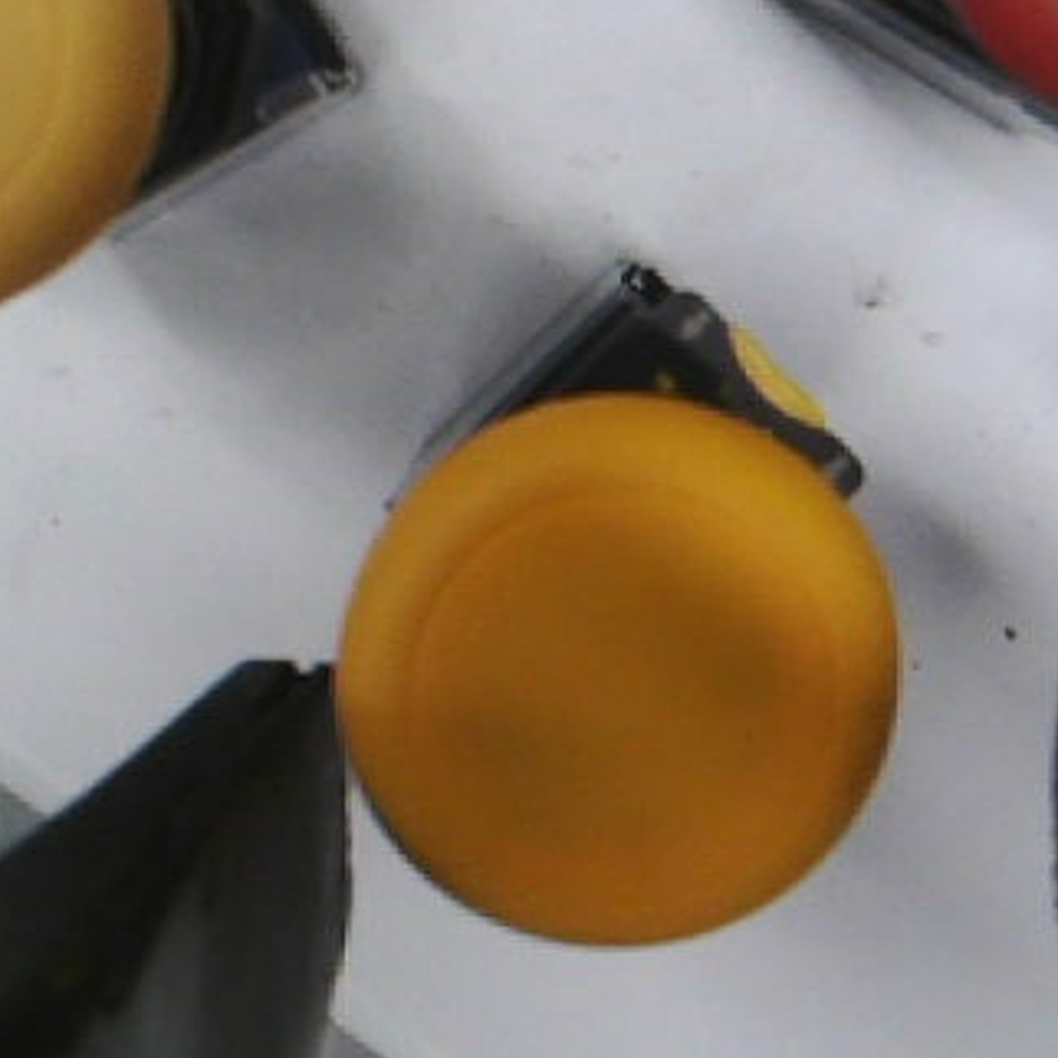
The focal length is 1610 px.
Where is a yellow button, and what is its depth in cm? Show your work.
Location: (616, 675)
Edge pixels: (340, 668), (895, 668)
Size in pixels = 895 - 340 = 555 px
Physical size ≈ 3.8 cm
Distance from the camera = focal length * physical size / size in pixels = 1610 * 3.8 / 555 = 11.0 cm
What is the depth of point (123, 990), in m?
0.08
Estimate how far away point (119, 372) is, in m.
0.18
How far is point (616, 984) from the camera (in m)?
0.19
